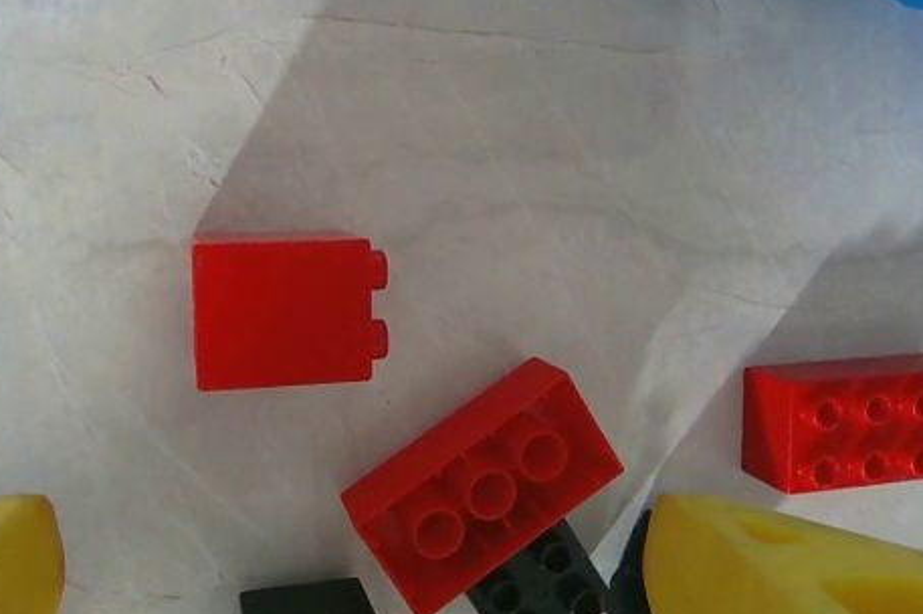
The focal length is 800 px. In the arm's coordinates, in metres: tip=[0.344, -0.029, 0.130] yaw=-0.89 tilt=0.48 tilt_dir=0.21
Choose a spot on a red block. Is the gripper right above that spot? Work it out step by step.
Red block: at (516, 457)
Where the gripper would land: (262, 393)
Offset right in the image ≈ 0.064 m
Offset up in the image ≈ -0.021 m
Image right, in the arm's axes = (cos(yaw), sin(yaw)) = (cos(-0.89), sin(-0.89)) = (0.629, -0.777)
Image up, in the arm's axes = (-sin(yaw), cos(yaw)) = (0.777, 0.629)
Move = offset right × image right + offset up × image up = 0.064 × (0.629, -0.777) + (-0.021) × (0.777, 0.629) = (0.024, -0.063) m
New position = tip + move = (0.344, -0.029) + (0.024, -0.063) = (0.368, -0.092) m
Length of the move = √(0.024² + (-0.063)²) = 0.067 m
Lined up (within 0.02 m)? 0.067 ≥ 0.02, so no
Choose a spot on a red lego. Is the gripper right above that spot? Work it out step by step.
Red lego: at (279, 301)
Where the gripper would land: (262, 393)
Offset right in the image ≈ 0.004 m
Offset up in the image ≈ 0.020 m
Image right, in the arm's axes = (cos(yaw), sin(yaw)) = (cos(-0.89), sin(-0.89)) = (0.629, -0.777)
Image up, in the arm's axes = (-sin(yaw), cos(yaw)) = (0.777, 0.629)
Move = offset right × image right + offset up × image up = 0.004 × (0.629, -0.777) + 0.020 × (0.777, 0.629) = (0.018, 0.009) m
New position = tip + move = (0.344, -0.029) + (0.018, 0.009) = (0.362, -0.020) m
Length of the move = √(0.018² + 0.009²) = 0.02012 m
Lined up (within 0.02 m)? 0.02012 ≥ 0.02, so no
